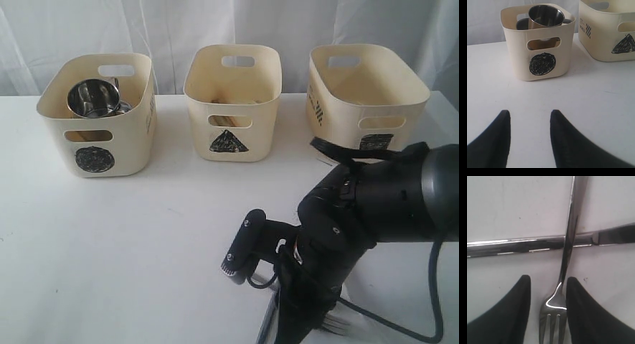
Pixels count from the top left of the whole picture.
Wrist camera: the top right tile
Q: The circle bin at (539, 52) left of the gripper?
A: no
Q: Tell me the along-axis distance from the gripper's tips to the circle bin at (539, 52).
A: About 335 mm, forward only.
